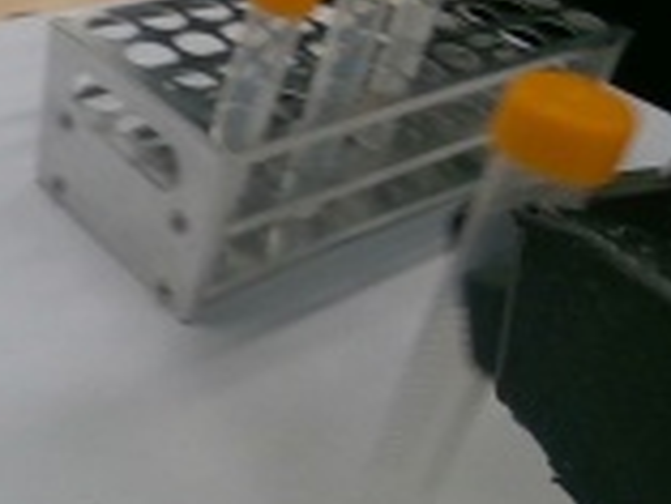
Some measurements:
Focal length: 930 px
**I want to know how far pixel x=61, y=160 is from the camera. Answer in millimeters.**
351 millimeters

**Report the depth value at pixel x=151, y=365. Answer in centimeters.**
30.7 centimeters

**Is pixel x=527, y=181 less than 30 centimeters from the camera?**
Yes

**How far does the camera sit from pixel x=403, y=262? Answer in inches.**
15.5 inches

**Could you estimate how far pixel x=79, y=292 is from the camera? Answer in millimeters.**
324 millimeters

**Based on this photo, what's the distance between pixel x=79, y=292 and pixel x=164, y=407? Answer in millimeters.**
60 millimeters

